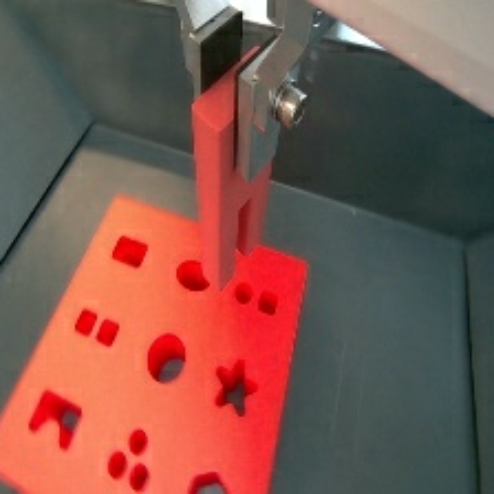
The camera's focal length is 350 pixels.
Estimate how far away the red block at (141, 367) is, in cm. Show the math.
True size ≈ 22.6 cm
Opposite edges: (45, 334), (278, 416)
Apparent size = √((278 - 45)² + (416 - 334)²) = 247 px
Distance = focal length · true size / apparent size = 350 · 22.6 / 247 = 32.0 cm
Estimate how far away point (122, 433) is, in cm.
28.8
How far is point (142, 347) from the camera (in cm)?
32.2
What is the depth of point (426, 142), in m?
0.374
